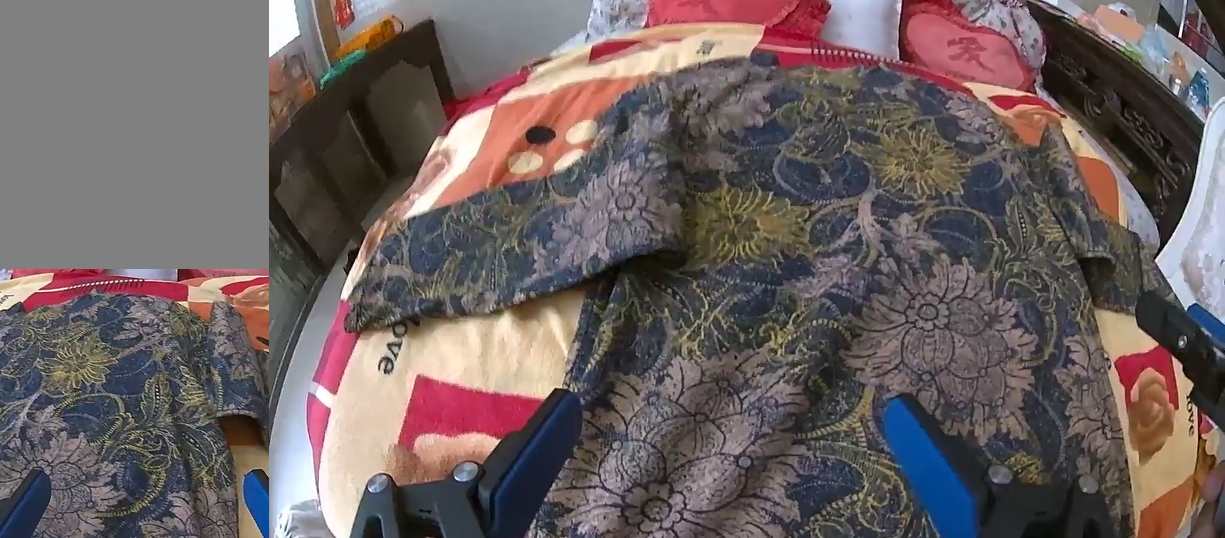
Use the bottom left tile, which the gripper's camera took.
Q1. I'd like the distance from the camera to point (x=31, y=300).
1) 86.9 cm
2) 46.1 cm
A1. 2) 46.1 cm

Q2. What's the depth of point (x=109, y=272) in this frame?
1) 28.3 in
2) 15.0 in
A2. 1) 28.3 in

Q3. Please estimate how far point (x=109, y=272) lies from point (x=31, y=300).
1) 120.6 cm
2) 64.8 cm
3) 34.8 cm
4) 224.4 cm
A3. 3) 34.8 cm

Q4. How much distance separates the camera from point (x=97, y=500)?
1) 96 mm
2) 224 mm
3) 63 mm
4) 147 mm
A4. 2) 224 mm

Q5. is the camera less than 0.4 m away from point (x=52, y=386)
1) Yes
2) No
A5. 1) Yes

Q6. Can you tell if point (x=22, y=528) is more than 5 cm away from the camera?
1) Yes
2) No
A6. 1) Yes

